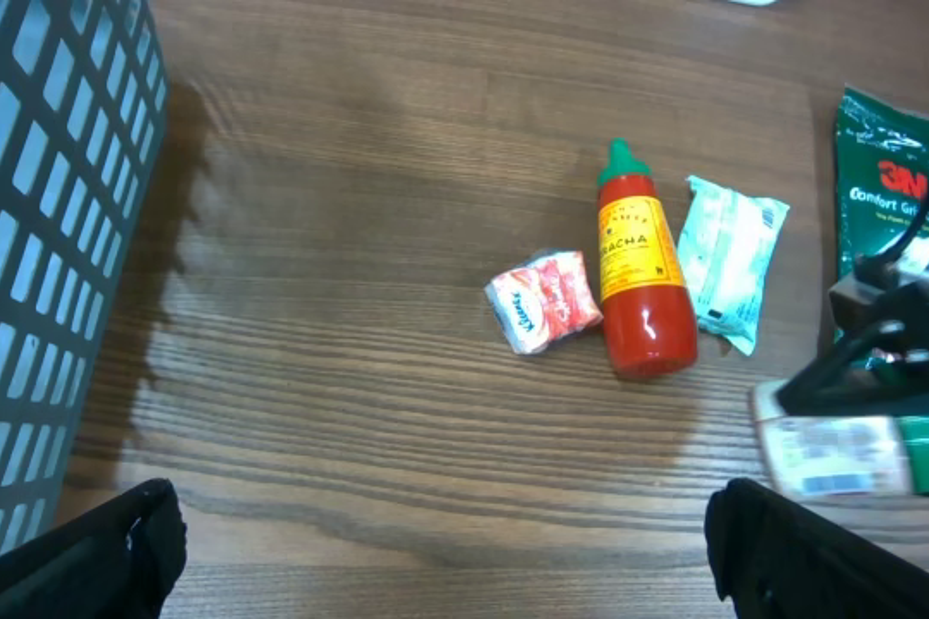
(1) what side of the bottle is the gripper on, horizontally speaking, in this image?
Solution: left
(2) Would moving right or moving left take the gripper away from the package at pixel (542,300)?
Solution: left
